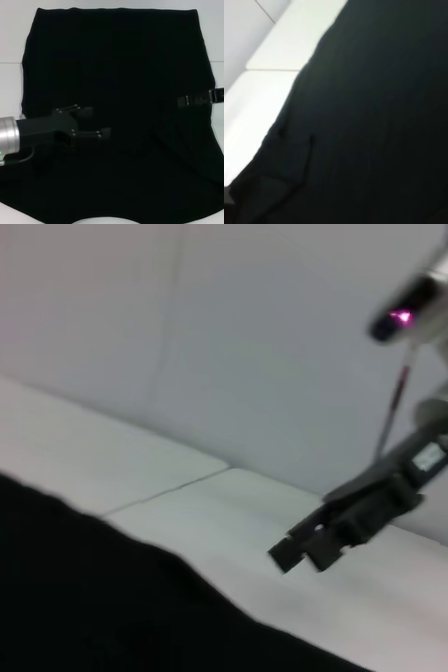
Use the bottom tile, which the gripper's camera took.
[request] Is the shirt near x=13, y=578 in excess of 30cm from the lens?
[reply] yes
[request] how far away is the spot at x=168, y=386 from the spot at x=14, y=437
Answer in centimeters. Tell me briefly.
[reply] About 25.7cm, straight-line.
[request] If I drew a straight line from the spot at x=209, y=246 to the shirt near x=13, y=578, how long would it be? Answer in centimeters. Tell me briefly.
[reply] Roughly 58.1cm.
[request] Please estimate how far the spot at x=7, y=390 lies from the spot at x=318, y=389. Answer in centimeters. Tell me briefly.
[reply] About 52.9cm apart.
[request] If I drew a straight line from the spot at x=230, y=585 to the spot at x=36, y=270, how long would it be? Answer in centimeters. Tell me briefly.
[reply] Roughly 70.9cm in a straight line.
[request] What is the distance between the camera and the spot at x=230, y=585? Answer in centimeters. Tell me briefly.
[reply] It's about 50.4cm away.
